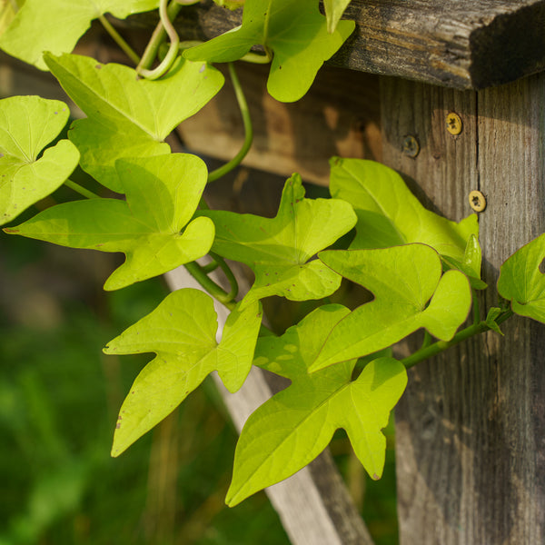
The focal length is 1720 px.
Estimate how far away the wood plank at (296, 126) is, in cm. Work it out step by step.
Edges: (185, 121), (382, 158)
True size ≈ 11.9 cm
Size in the image = √((382 - 185)² + (158 - 121)²) = 200 px
Distance from the camera = focal length · true size / size in the image = 1720 · 11.9 / 200 = 102.3 cm
